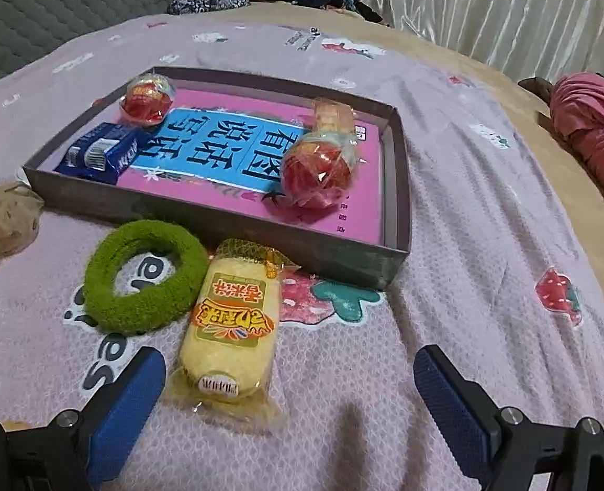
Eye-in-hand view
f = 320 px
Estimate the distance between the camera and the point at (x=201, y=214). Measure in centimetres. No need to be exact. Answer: 18 centimetres
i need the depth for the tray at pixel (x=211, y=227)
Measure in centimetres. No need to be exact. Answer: 19 centimetres
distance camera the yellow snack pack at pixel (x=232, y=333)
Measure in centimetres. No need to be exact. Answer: 13 centimetres
